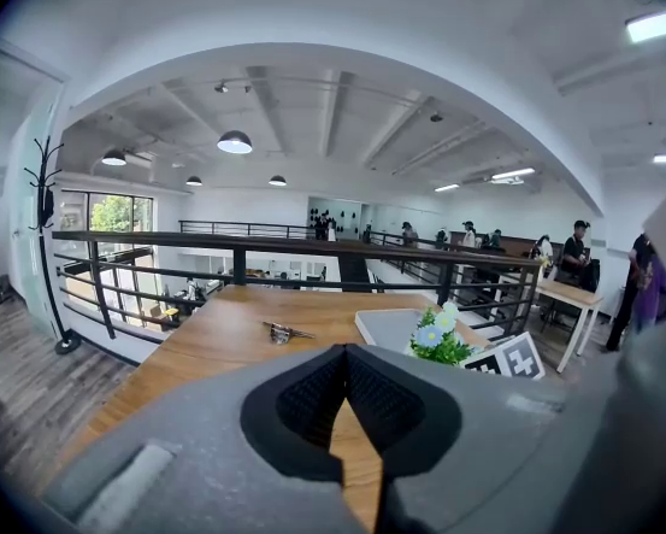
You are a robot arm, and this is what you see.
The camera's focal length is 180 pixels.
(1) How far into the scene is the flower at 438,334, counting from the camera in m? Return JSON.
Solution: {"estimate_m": 0.30}
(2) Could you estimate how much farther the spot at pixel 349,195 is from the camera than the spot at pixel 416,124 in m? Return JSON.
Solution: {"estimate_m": 3.42}
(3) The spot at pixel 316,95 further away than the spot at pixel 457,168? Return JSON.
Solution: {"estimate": false}
